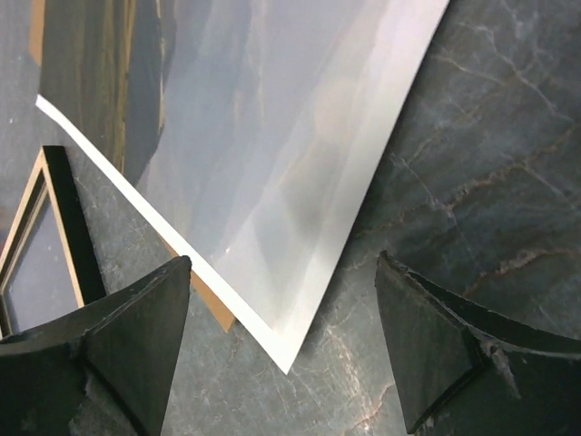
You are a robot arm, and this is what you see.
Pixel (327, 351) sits 17.7 centimetres from the camera.
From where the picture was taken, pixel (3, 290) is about 64.3 centimetres away.
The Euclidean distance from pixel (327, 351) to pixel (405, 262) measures 6.0 centimetres.
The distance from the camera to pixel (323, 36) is 15.8 centimetres.
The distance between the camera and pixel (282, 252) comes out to 18.1 centimetres.
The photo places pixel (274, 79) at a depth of 17.8 centimetres.
